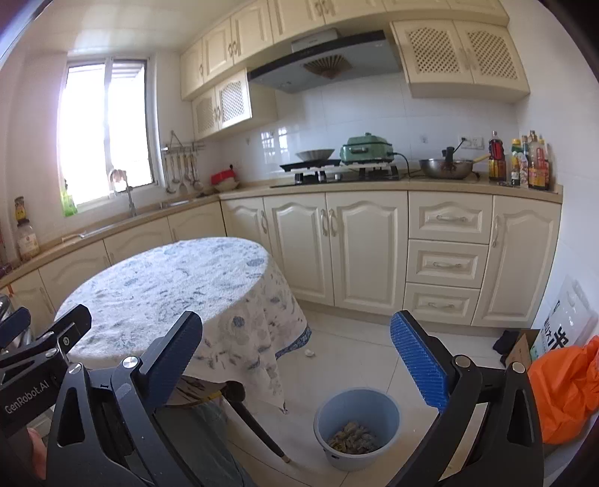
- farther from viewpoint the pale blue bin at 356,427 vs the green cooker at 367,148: green cooker
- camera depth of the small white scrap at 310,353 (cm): 106.0
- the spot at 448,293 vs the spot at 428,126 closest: spot at 448,293
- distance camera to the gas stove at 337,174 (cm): 118.9
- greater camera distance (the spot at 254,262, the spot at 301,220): spot at 301,220
